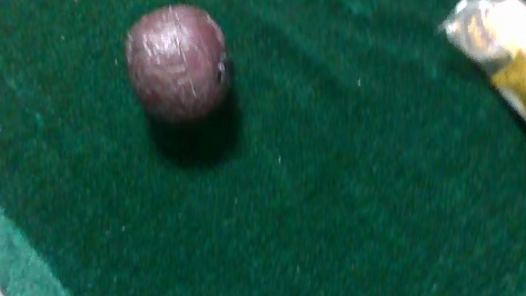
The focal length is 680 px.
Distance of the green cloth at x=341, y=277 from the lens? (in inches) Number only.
14.1
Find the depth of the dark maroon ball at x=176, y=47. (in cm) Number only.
33.2
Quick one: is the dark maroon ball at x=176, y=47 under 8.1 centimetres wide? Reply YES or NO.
YES
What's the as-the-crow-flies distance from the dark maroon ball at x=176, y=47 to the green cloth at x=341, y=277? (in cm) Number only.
14.6
